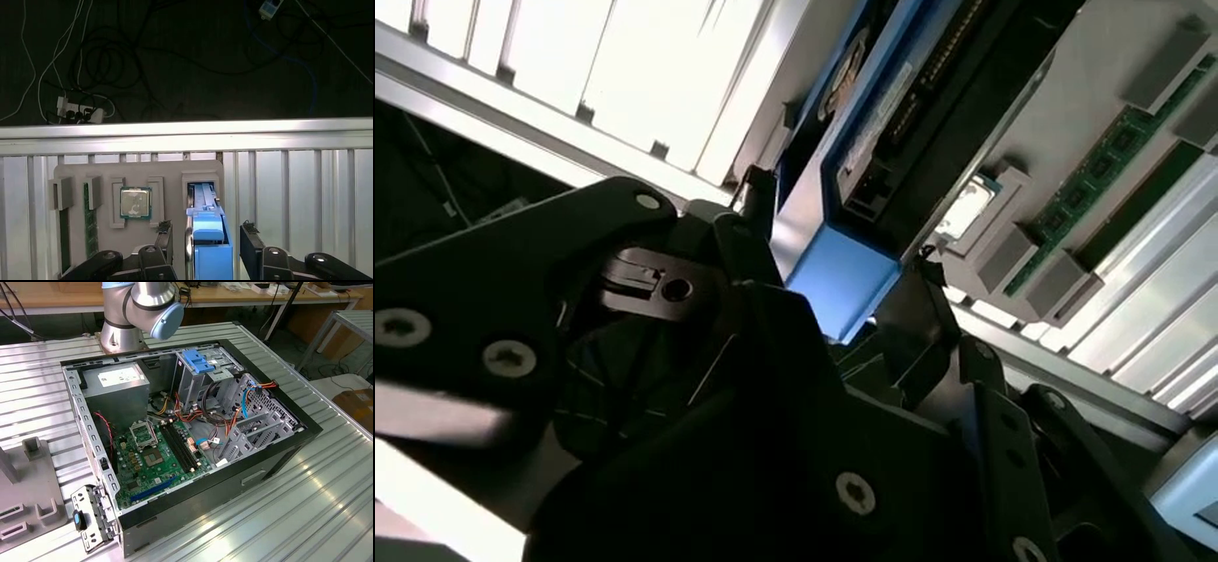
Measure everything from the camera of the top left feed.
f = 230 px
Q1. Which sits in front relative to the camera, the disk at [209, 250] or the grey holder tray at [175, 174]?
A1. Pretty sure it's the disk.

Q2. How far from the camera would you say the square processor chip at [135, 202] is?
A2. I'd say 26.5 cm.

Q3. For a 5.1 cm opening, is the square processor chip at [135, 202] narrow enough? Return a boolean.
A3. true

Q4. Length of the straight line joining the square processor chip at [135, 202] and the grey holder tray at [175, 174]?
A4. About 5.7 cm.

